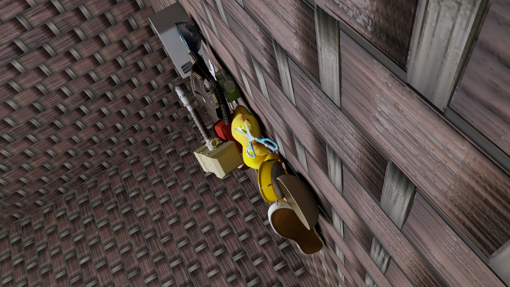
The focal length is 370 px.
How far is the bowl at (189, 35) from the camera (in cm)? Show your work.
Opposite edges: (182, 21), (198, 52)
Actual size across the view ≈ 11.1 cm
Apparent size = √((198 - 182)² + (52 - 21)²) = 35 px
Distance from the camera = focal length × actual size / apparent size = 370 × 11.1 / 35 = 117.3 cm
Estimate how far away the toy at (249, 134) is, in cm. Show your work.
Opposite edges: (235, 107), (260, 164)
Actual size across the view ≈ 18.6 cm
Apparent size = √((260 - 235)² + (164 - 107)²) = 62 px
Distance from the camera = focal length × actual size / apparent size = 370 × 18.6 / 62 = 111.0 cm
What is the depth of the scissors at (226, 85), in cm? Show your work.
Opposite edges: (219, 69), (236, 102)
Actual size across the view ≈ 12.0 cm
Apparent size = √((236 - 219)² + (102 - 69)²) = 37 px
Distance from the camera = focal length × actual size / apparent size = 370 × 12.0 / 37 = 120.0 cm
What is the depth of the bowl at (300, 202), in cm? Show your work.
Opposite edges: (283, 174), (316, 223)
Actual size across the view ≈ 14.9 cm
Apparent size = √((316 - 283)² + (223 - 174)²) = 59 px
Distance from the camera = focal length × actual size / apparent size = 370 × 14.9 / 59 = 93.4 cm
